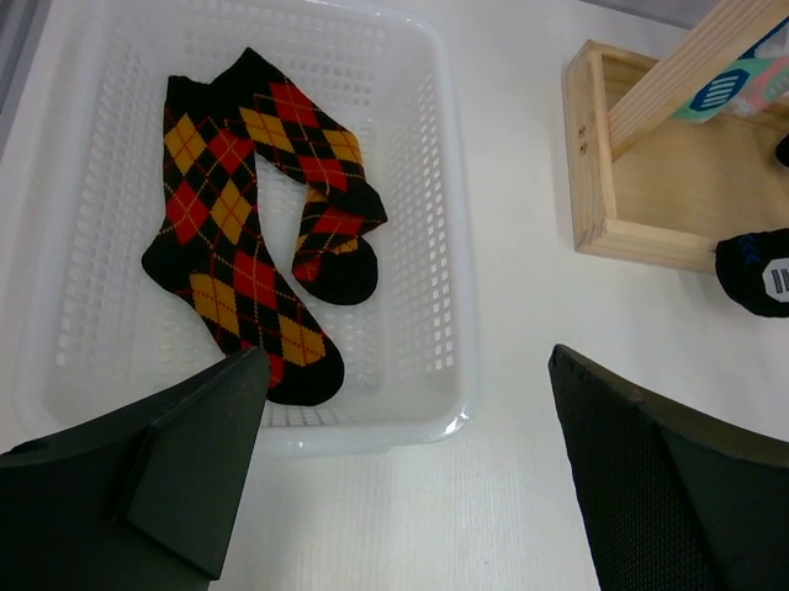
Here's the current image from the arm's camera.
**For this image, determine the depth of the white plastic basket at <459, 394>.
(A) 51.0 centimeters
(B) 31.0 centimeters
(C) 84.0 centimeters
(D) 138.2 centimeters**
B

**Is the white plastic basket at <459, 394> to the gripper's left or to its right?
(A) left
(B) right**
B

